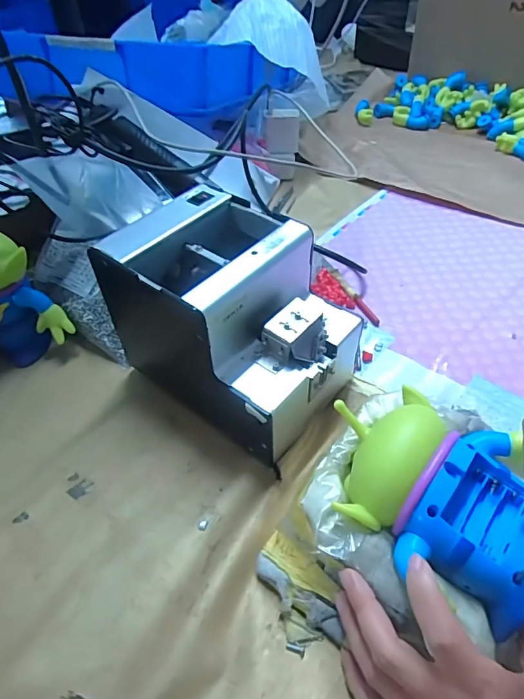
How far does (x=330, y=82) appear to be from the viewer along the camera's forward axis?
99.6cm

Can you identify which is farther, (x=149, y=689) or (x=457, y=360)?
(x=457, y=360)

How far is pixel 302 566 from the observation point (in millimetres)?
306

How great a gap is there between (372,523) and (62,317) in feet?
1.188

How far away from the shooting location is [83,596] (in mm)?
315

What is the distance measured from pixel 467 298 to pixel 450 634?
375 millimetres

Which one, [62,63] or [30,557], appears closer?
[30,557]

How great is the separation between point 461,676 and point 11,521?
1.065ft

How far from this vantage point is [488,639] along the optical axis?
0.255 m

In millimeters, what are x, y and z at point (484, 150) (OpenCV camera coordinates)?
(373, -333, 763)

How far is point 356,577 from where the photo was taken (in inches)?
10.45

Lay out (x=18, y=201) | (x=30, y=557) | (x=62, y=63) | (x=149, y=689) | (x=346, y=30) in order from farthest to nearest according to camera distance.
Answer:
(x=346, y=30)
(x=62, y=63)
(x=18, y=201)
(x=30, y=557)
(x=149, y=689)

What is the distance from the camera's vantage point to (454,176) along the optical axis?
70.3cm

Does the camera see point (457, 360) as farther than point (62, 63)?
No

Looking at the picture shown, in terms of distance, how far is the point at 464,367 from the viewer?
1.424ft

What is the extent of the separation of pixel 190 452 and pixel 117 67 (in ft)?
1.811

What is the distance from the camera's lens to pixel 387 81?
0.947m

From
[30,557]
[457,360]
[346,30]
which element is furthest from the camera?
[346,30]

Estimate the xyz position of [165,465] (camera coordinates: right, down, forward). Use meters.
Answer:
(-0.081, 0.097, 0.381)

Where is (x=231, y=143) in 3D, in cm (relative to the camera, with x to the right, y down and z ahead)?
(-4.2, -28.1, 61.9)

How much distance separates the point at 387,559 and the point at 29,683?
9.23 inches

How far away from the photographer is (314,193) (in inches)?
27.31

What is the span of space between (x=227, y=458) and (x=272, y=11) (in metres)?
0.612
